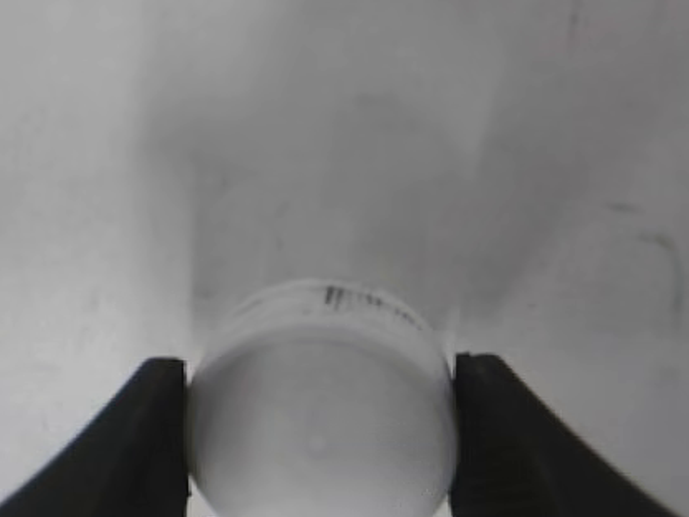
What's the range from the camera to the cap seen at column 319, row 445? ~4.3 in
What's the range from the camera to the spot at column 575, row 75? ~4.8 in
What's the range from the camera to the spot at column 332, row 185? ~5.1 in
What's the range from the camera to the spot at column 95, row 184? ~5.1 in
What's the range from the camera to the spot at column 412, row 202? ~5.1 in
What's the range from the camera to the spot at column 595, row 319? ~5.3 in
